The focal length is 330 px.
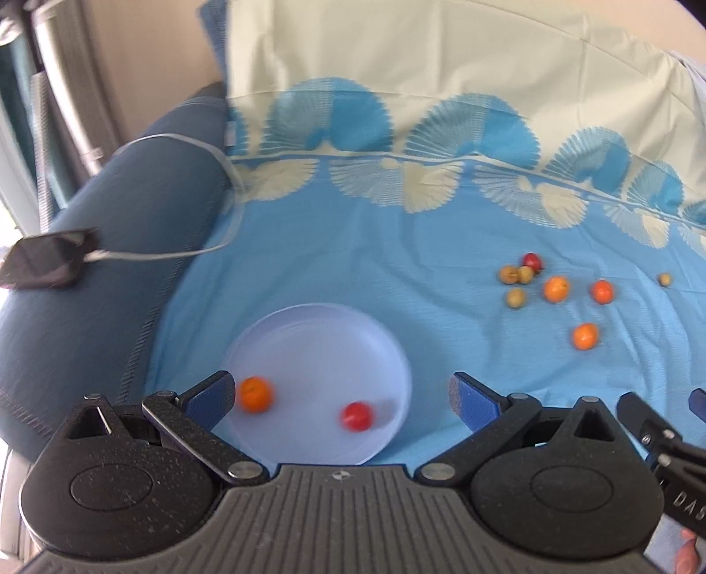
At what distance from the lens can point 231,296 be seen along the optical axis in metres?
0.41

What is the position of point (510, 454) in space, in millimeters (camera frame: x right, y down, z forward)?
(37, 36, 61)

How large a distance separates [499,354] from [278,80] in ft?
1.85

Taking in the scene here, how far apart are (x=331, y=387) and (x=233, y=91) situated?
541 mm

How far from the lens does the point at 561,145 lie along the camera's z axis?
480mm

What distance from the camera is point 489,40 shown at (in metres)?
0.41

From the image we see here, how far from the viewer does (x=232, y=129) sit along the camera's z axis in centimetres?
53.7

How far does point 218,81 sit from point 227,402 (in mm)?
841

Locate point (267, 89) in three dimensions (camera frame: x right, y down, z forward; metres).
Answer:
(-0.140, -0.374, 0.500)

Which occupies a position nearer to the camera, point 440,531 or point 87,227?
point 440,531

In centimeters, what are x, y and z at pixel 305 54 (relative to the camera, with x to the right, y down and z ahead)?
(-6.9, -42.8, 46.8)

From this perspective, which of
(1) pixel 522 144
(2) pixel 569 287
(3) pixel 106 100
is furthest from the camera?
(3) pixel 106 100

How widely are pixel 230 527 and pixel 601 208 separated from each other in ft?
2.52

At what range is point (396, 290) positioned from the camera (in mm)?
414

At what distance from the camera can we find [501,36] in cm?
40.4

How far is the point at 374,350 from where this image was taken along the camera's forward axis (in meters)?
0.35

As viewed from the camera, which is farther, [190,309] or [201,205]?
[201,205]

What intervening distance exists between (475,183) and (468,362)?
14.17 inches

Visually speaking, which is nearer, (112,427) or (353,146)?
(112,427)

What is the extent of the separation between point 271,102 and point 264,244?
282 mm

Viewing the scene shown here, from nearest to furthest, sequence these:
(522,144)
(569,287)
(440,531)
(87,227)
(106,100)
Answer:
(440,531)
(87,227)
(569,287)
(522,144)
(106,100)

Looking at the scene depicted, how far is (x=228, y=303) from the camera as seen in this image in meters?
0.41

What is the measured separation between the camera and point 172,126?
0.46 m
